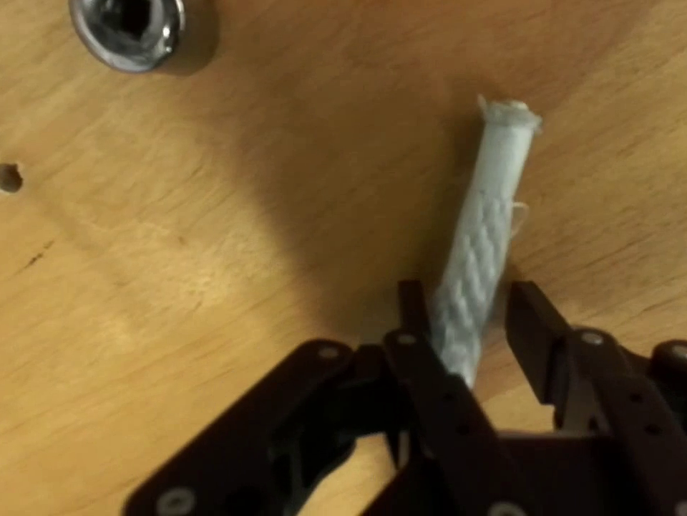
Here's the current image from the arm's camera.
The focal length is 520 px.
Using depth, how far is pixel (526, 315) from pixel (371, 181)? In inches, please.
2.5 in
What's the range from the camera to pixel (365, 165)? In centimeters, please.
16.7 cm
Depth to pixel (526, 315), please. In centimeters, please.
15.3 cm
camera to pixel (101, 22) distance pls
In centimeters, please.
13.5 cm
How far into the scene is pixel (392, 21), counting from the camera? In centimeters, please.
15.3 cm
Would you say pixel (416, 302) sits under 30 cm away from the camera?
Yes
